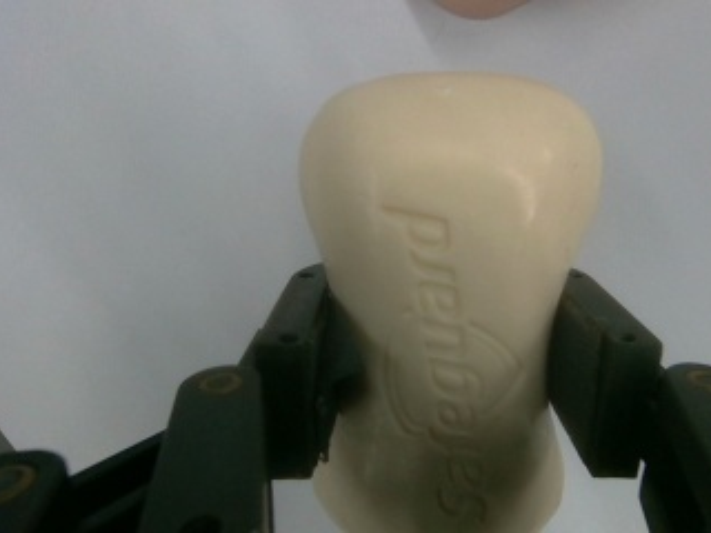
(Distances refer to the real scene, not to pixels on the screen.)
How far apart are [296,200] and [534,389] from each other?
0.336 ft

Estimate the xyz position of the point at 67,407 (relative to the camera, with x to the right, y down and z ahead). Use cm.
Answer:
(-10.0, 4.9, 17.6)

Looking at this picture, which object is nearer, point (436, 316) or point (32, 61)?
point (436, 316)

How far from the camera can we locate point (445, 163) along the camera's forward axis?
0.074 metres

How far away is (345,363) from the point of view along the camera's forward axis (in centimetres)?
8.4

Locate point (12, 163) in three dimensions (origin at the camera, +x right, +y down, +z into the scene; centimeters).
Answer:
(-10.9, -3.3, 16.2)

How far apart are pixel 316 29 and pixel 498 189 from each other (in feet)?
0.347

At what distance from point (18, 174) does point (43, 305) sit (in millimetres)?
43

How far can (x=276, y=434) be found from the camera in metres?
0.076

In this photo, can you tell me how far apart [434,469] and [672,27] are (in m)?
0.157

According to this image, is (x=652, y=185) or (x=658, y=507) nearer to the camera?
(x=658, y=507)

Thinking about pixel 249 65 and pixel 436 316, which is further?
pixel 249 65

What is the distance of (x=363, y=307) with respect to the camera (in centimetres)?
8.3

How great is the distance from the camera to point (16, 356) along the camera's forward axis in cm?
17.3

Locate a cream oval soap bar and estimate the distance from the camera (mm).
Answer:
(452, 276), 77 mm

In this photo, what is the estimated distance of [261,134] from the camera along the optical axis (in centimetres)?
15.8

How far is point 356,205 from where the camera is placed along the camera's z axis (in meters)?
0.078

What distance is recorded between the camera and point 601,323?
0.075 meters
